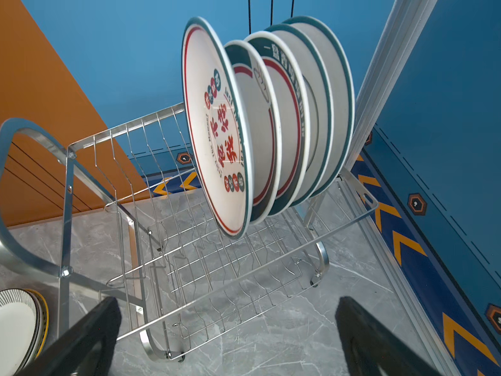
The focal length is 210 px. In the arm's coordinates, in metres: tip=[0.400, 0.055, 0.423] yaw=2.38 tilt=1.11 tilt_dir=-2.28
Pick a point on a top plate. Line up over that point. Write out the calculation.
Top plate: at (315, 29)
Spot straight below the gripper: (257, 347)
Gap right in the picture: about 0.072 m
Gap up in the picture: about 0.184 m
Picture right, in the arm's axes = (cos(yaw), sin(yaw)) = (cos(2.38), sin(2.38)) = (-0.724, 0.690)
Picture up, in the arm's axes = (-sin(yaw), cos(yaw)) = (-0.690, -0.724)
Move = gap right * picture right + gap up * picture up = 0.072 * (-0.724, 0.690) + 0.184 * (-0.690, -0.724) = (-0.179, -0.084) m
Target = tip + move = (0.400, 0.055) + (-0.179, -0.084) = (0.221, -0.029) m
Length of the move = sqrt((-0.179)^2 + (-0.084)^2) = 0.198 m
Lined up already (within 0.02 m)? 0.198 >= 0.02, so no
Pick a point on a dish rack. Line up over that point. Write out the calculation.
Dish rack: at (194, 283)
Spot straight below the gripper: (257, 347)
Gap right in the picture: about -0.137 m
Gap up in the picture: about 0.113 m
Picture right, in the arm's axes = (cos(yaw), sin(yaw)) = (cos(2.38), sin(2.38)) = (-0.724, 0.690)
Picture up, in the arm's axes = (-sin(yaw), cos(yaw)) = (-0.690, -0.724)
Move = gap right * picture right + gap up * picture up = -0.137 * (-0.724, 0.690) + 0.113 * (-0.690, -0.724) = (0.021, -0.176) m
Target = tip + move = (0.400, 0.055) + (0.021, -0.176) = (0.421, -0.121) m
Length of the move = sqrt(0.021^2 + (-0.176)^2) = 0.177 m
Lined up already (within 0.02 m)? 0.177 >= 0.02, so no
